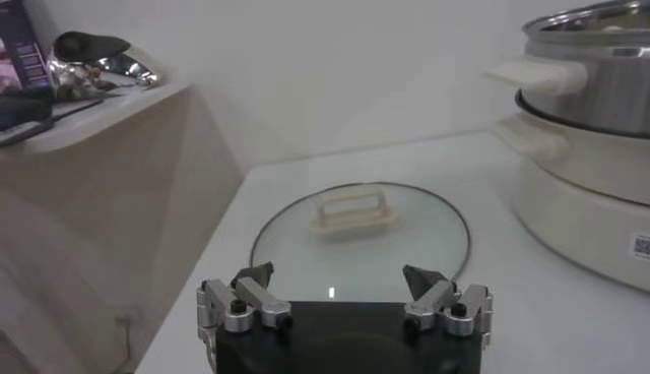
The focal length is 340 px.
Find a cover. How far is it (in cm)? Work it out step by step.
Location: (361, 239)
Opposite edges: (255, 239), (470, 243)
Size in the image = √((470 - 255)² + (243 - 239)²) = 215 px
Physical size ≈ 28.9 cm
Depth = focal length × physical size / size in the image = 340 × 28.9 / 215 = 45.7 cm
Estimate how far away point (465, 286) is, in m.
0.345
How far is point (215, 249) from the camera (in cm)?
48.8
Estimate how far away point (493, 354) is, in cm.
27.8
